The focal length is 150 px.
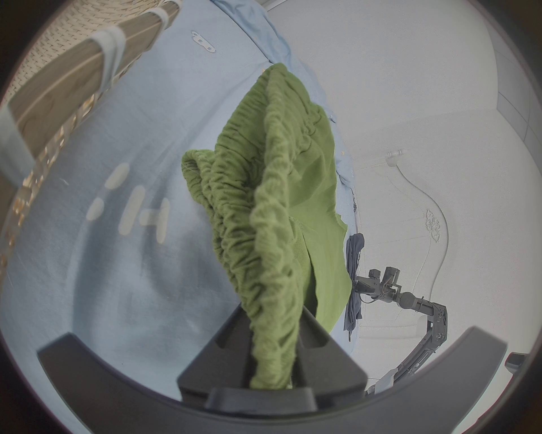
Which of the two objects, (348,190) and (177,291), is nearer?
(177,291)

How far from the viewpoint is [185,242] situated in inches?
3.46

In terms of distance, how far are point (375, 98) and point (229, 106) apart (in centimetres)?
173.7

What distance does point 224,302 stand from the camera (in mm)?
102

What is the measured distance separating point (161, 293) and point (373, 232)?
3.757 ft

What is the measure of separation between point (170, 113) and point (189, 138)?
26 millimetres

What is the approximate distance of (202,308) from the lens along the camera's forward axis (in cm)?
8.7

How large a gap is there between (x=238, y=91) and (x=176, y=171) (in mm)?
157

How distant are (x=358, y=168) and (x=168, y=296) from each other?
147.5cm

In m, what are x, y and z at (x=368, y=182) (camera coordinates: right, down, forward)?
(0.814, -0.290, 1.061)

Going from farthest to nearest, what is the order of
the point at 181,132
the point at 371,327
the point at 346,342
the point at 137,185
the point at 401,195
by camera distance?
the point at 401,195, the point at 371,327, the point at 346,342, the point at 181,132, the point at 137,185

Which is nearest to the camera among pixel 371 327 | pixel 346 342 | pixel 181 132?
pixel 181 132

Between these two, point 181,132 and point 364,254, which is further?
point 364,254

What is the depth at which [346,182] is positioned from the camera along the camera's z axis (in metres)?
0.771

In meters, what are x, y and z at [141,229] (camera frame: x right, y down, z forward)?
(-0.073, 0.007, 0.066)

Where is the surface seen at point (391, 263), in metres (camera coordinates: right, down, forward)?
(0.767, 0.294, 0.743)

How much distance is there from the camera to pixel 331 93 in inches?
42.82

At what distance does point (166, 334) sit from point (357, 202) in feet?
4.168

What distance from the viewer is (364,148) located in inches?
50.50

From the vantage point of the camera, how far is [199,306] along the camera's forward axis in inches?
3.37

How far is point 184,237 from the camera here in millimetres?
88

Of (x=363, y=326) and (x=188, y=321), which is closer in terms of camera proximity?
(x=188, y=321)

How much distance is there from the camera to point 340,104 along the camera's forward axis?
116.3 centimetres
